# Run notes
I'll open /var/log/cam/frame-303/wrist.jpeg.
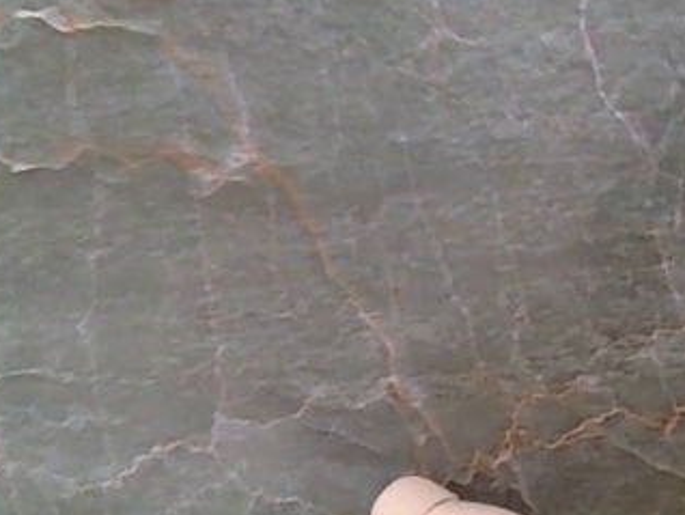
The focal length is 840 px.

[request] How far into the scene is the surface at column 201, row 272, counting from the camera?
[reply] around 122 mm
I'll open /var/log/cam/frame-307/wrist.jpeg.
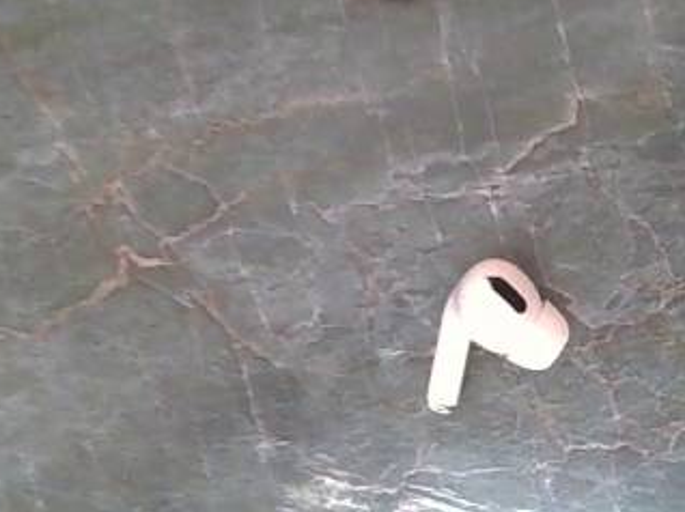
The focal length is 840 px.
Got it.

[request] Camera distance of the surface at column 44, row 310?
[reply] around 209 mm
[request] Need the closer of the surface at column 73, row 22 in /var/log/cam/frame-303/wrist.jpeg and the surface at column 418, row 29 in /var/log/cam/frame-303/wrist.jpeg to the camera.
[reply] the surface at column 418, row 29 in /var/log/cam/frame-303/wrist.jpeg
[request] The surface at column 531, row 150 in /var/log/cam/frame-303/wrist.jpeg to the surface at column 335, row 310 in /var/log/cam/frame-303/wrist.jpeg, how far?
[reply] around 34 mm
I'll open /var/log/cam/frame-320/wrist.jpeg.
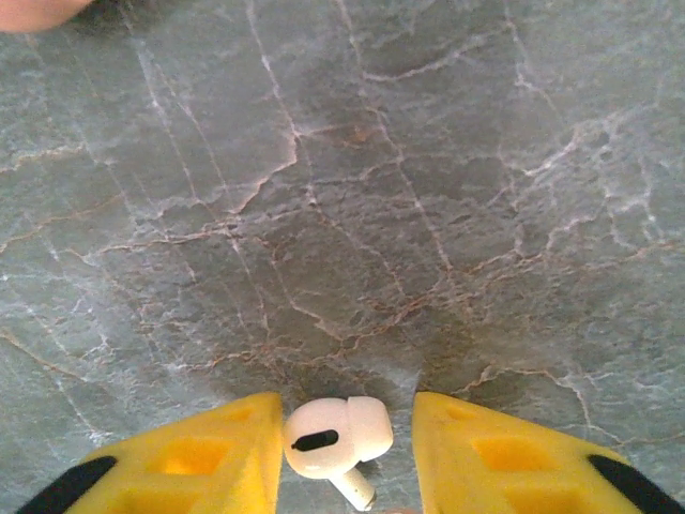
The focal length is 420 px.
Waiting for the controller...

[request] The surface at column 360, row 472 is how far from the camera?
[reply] around 102 mm
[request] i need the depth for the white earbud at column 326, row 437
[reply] around 86 mm
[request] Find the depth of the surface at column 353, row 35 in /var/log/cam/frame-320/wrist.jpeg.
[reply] around 64 mm
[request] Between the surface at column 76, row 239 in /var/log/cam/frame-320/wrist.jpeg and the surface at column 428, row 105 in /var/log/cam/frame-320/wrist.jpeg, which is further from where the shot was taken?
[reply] the surface at column 76, row 239 in /var/log/cam/frame-320/wrist.jpeg
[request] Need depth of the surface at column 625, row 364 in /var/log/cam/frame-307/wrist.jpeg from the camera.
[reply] around 152 mm
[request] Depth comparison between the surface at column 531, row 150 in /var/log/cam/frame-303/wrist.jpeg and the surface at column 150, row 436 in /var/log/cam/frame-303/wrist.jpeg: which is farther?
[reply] the surface at column 150, row 436 in /var/log/cam/frame-303/wrist.jpeg
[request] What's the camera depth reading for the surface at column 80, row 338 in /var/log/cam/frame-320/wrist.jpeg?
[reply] around 99 mm
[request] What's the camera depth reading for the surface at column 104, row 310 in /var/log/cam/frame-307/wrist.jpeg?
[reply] around 201 mm
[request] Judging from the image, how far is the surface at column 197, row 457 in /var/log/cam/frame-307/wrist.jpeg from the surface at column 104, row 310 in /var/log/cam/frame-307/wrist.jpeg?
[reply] around 41 mm
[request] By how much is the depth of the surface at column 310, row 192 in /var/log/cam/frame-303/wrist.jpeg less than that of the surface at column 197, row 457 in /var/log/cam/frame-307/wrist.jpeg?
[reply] 84 mm
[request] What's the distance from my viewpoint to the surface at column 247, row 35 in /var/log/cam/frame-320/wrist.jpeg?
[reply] around 66 mm
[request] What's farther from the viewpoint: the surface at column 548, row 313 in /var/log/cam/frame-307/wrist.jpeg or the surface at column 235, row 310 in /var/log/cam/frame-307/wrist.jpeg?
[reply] the surface at column 235, row 310 in /var/log/cam/frame-307/wrist.jpeg
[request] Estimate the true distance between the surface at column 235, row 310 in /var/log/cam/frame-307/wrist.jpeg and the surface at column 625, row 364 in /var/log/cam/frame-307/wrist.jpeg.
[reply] around 83 mm
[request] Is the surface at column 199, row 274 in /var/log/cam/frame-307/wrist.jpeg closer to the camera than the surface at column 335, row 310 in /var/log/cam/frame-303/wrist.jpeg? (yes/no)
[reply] no
